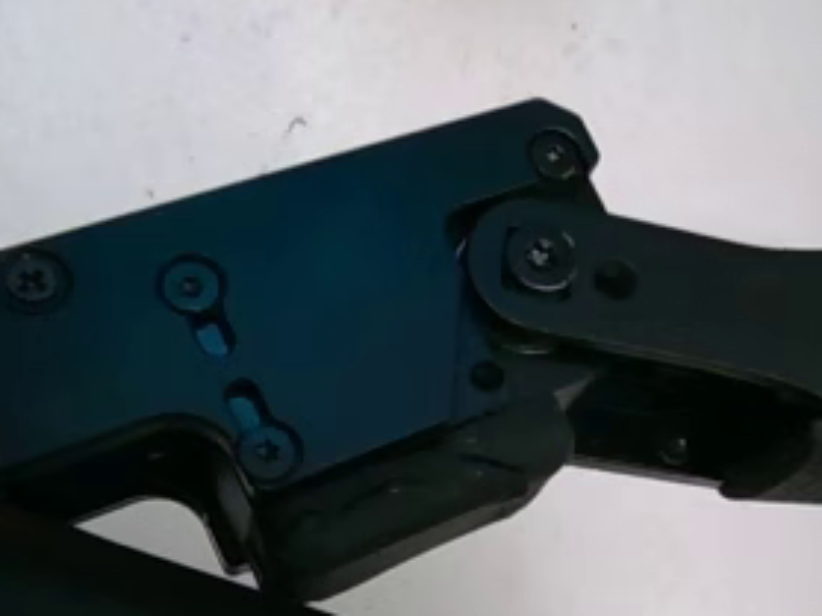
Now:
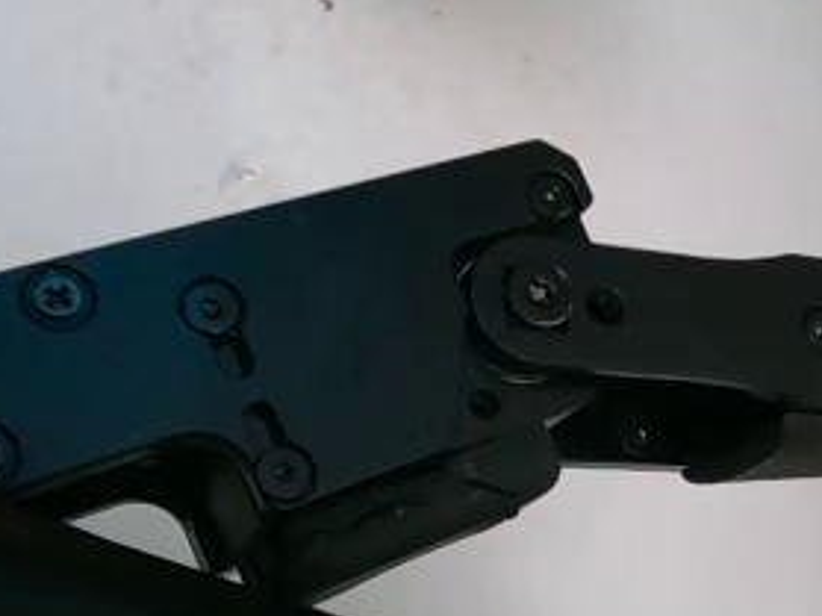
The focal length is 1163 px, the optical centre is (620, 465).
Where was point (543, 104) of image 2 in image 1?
[588, 71]
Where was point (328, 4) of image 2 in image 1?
out of view
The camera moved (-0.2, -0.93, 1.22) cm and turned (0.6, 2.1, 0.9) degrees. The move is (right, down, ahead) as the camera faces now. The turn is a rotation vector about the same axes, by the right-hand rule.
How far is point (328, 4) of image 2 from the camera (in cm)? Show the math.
Match in image 1: out of view, so can't triangulate
Estimated depth ≈ 24.6 cm
